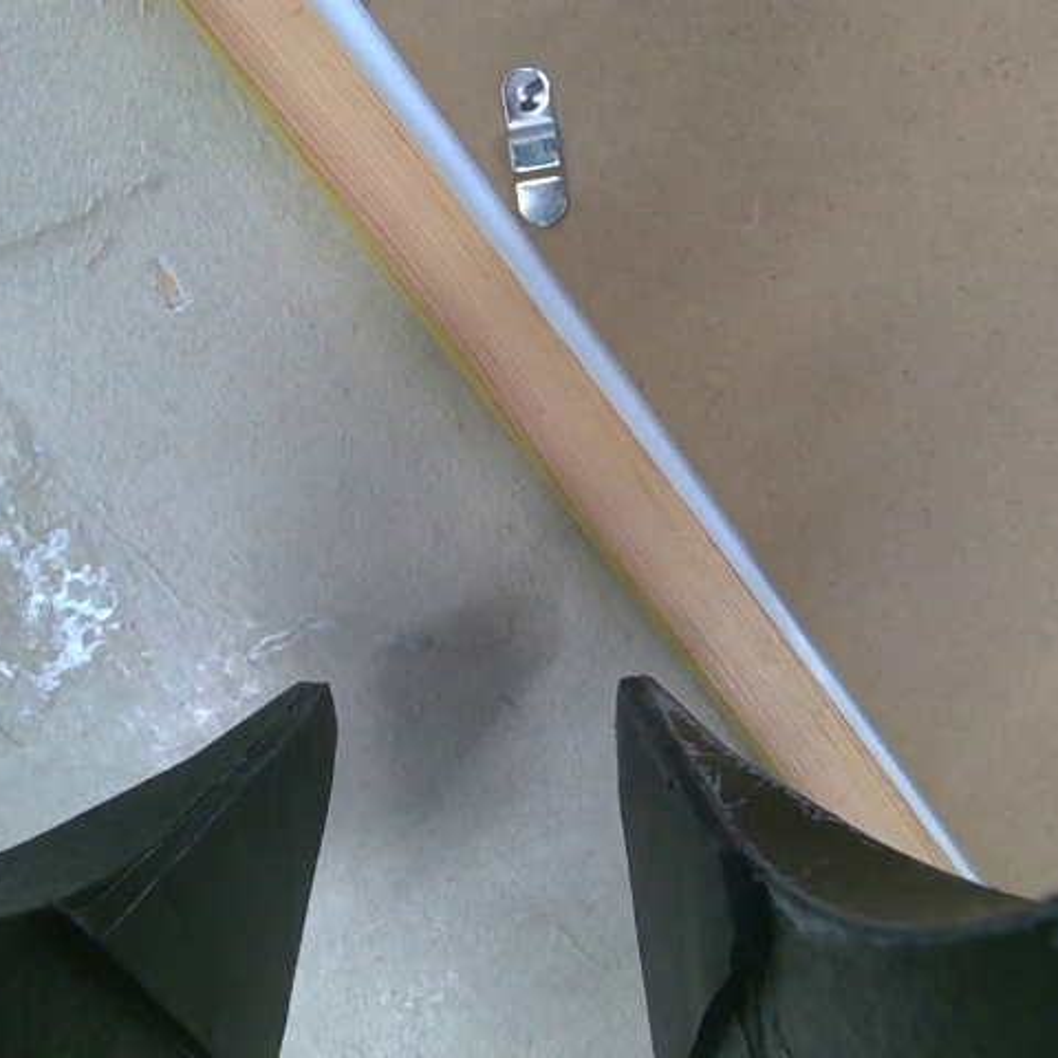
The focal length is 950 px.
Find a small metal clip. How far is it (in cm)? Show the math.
Position in the image: (534, 144)
Opposite edges: (523, 66), (544, 226)
Size in pixels = √((544 - 523)² + (226 - 66)²) = 161 px
True size ≈ 2.6 cm
Distance from the camera = focal length · true size / size in pixels = 950 · 2.6 / 161 = 15.3 cm
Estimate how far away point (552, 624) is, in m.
0.173
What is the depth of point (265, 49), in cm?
14.7
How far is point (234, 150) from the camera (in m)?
0.158
